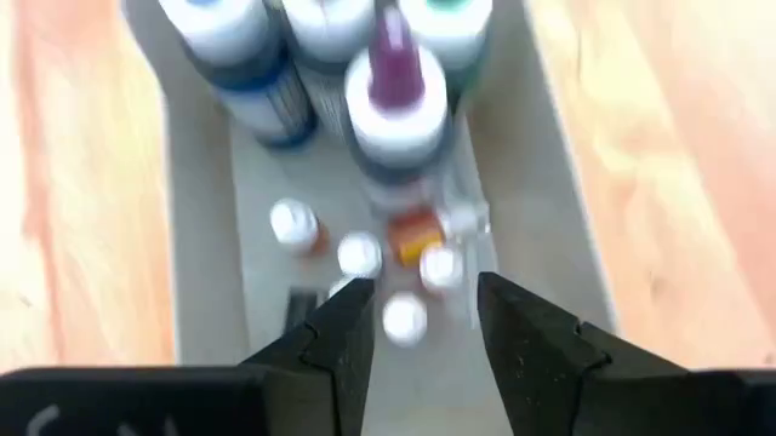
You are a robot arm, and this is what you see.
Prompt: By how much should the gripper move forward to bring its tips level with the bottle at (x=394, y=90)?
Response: 0.8 centimetres.

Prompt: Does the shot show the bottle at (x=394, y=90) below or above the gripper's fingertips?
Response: Above.

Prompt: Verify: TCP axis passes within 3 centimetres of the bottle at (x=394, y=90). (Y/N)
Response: N.

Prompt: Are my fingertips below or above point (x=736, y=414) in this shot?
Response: Above.

